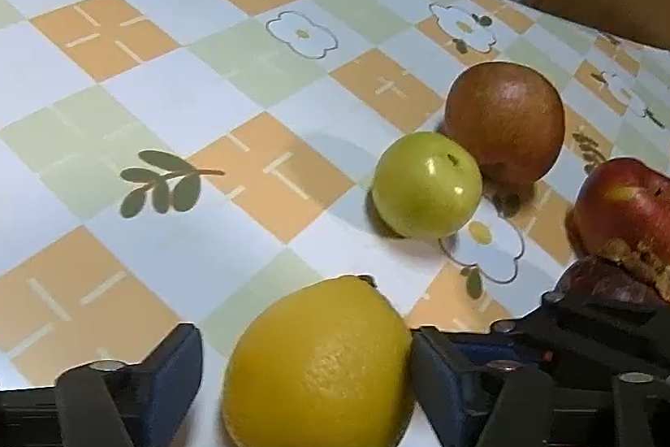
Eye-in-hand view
- in terms of distance from the camera, is the lemon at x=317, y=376 farther or closer than the green apple?
Options: closer | farther
- closer
- width of the green apple more than 0.077 m?
Options: No | Yes
- No
- The green apple stays put; if you carried the lemon there, would you move it right or left across the image?
Options: right | left
- right
